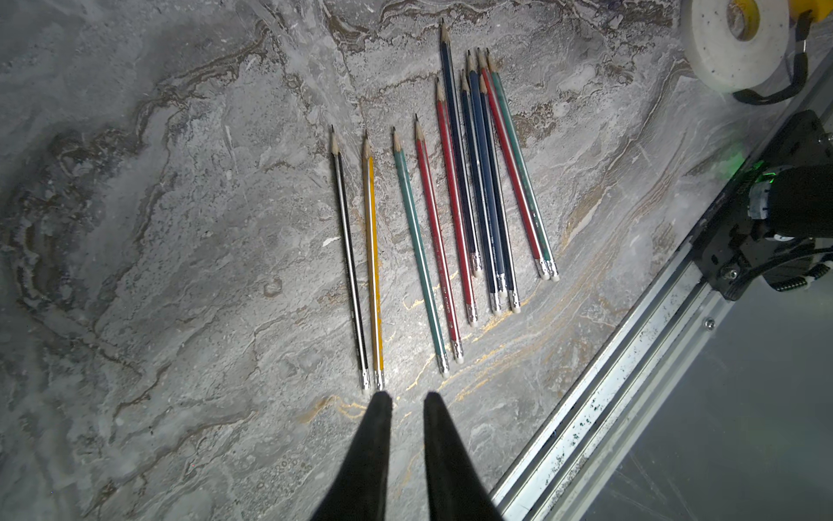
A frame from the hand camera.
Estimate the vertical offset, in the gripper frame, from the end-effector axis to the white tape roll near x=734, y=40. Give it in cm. Up 12.6 cm
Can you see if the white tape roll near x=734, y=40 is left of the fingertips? No
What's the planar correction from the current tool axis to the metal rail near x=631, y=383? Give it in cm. Right 21.5 cm; down 15.0 cm
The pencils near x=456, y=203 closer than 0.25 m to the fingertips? Yes
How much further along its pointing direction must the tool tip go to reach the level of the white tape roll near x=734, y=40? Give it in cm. 26.4 cm
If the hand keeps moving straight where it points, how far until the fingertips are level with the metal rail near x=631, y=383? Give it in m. 0.133 m
